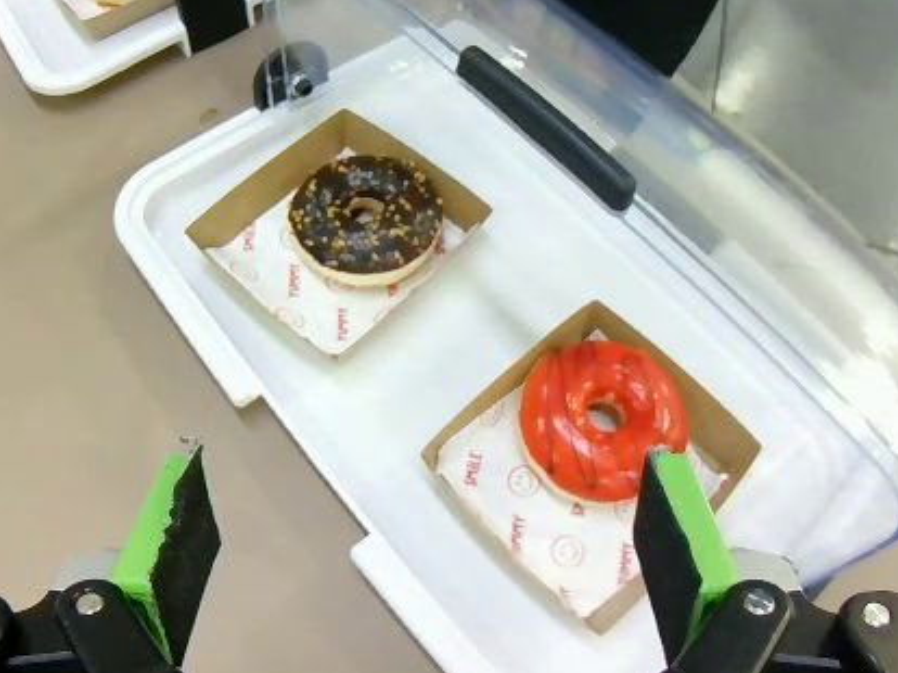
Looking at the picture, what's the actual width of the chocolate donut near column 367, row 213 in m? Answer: 0.093 metres
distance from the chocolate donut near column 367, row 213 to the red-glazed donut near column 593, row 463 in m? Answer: 0.202 metres
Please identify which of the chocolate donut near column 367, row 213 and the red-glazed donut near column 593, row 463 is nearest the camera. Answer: The red-glazed donut
